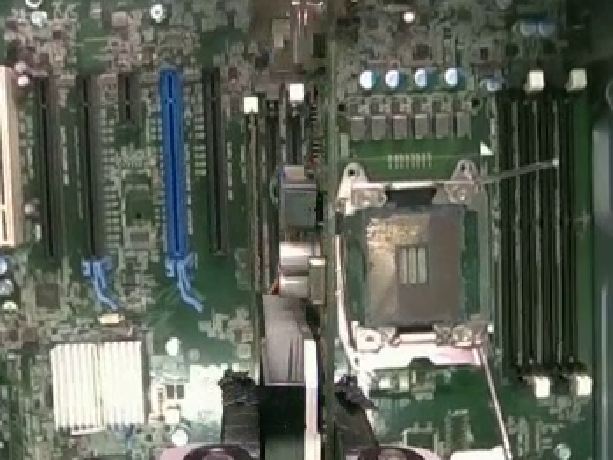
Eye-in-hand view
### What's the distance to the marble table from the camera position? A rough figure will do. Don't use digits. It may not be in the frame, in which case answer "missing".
missing

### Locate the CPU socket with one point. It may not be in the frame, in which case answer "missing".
x=413, y=260

